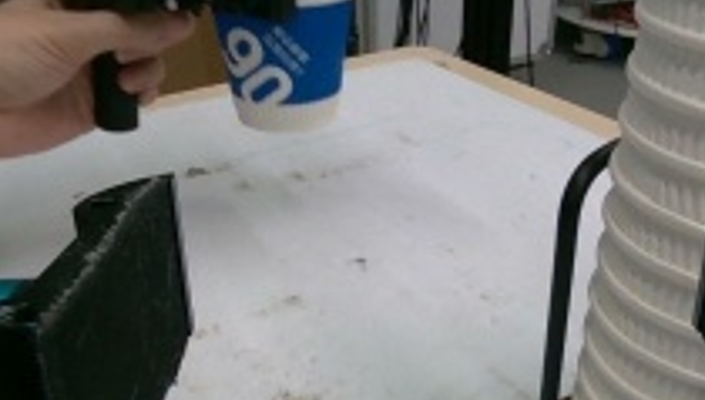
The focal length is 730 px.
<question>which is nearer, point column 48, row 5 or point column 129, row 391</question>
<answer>Should be point column 129, row 391.</answer>
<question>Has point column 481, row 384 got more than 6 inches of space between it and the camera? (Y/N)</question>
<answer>Y.</answer>
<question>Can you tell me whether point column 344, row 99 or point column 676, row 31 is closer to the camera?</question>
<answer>The closer one is point column 676, row 31.</answer>
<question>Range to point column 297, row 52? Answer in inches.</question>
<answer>Roughly 14.7 inches from the viewpoint.</answer>
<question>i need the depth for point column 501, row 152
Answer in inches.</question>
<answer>It's about 21.2 inches away.</answer>
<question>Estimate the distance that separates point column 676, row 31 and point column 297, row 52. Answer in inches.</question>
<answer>I get 9.2 inches.</answer>
